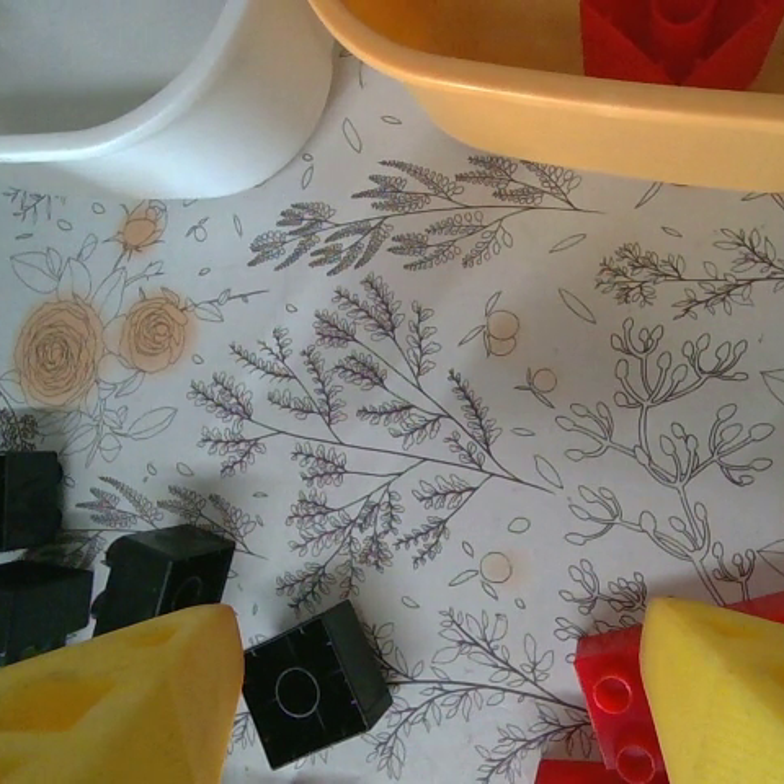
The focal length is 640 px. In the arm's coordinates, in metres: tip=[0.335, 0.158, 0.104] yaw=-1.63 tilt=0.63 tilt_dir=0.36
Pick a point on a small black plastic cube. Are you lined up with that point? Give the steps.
Small black plastic cube: at (316, 686)
Where the gripper would land if it went straight down: (529, 558)
Error right in the picture ≈ -0.054 m
Error up in the picture ≈ -0.032 m
Picture right, in the arm's axes = (cos(yaw), sin(yaw)) = (cos(-1.63), sin(-1.63)) = (-0.059, -0.998)
Picture up, in the arm's axes = (-sin(yaw), cos(yaw)) = (0.998, -0.059)
Move = error right × picture right + error up × picture up = -0.054 × (-0.059, -0.998) + (-0.032) × (0.998, -0.059) = (-0.029, 0.056) m
New position = tip + move = (0.335, 0.158) + (-0.029, 0.056) = (0.306, 0.214) m
Distance to move = √((-0.029)² + 0.056²) = 0.063 m
Lined up (within 0.02 m)? 0.063 ≥ 0.02, so no
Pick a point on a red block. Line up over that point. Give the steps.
Red block: at (605, 657)
Where the gripper would land if it went straight down: (529, 558)
Error right in the picture ≈ 0.020 m
Error up in the picture ≈ -0.021 m
Picture right, in the arm's axes = (cos(yaw), sin(yaw)) = (cos(-1.63), sin(-1.63)) = (-0.059, -0.998)
Picture up, in the arm's axes = (-sin(yaw), cos(yaw)) = (0.998, -0.059)
Move = error right × picture right + error up × picture up = 0.020 × (-0.059, -0.998) + (-0.021) × (0.998, -0.059) = (-0.022, -0.019) m
New position = tip + move = (0.335, 0.158) + (-0.022, -0.019) = (0.313, 0.139) m
Distance to move = √((-0.022)² + (-0.019)²) = 0.029 m
Lined up to begin with (within 0.02 m)? 0.029 ≥ 0.02, so no
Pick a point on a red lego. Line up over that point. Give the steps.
Red lego: at (660, 41)
Where the gripper would land if it went straight down: (529, 558)
Error right in the picture ≈ 0.040 m
Error up in the picture ≈ 0.118 m
Picture right, in the arm's axes = (cos(yaw), sin(yaw)) = (cos(-1.63), sin(-1.63)) = (-0.059, -0.998)
Picture up, in the arm's axes = (-sin(yaw), cos(yaw)) = (0.998, -0.059)
Move = error right × picture right + error up × picture up = 0.040 × (-0.059, -0.998) + 0.118 × (0.998, -0.059) = (0.115, -0.047) m
New position = tip + move = (0.335, 0.158) + (0.115, -0.047) = (0.450, 0.111) m
Distance to move = √(0.115² + (-0.047)²) = 0.124 m
Lined up to begin with (within 0.02 m)? 0.124 ≥ 0.02, so no
